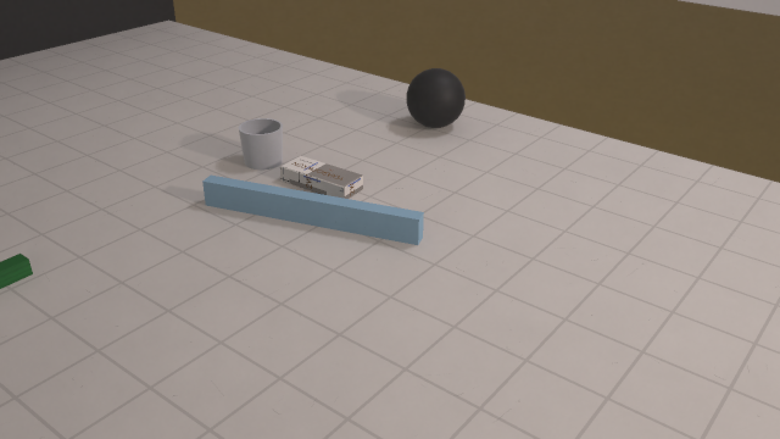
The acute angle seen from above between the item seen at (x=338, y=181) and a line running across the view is 34°.
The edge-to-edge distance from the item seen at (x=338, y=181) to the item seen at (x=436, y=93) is 5 inches.
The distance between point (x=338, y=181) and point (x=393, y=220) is 3 inches.
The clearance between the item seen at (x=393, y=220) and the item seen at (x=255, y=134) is 2 inches.
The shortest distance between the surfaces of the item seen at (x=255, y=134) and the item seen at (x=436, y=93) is 5 inches.
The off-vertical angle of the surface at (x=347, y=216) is 0°.
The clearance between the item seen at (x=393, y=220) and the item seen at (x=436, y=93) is 7 inches.
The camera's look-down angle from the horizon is 30°.
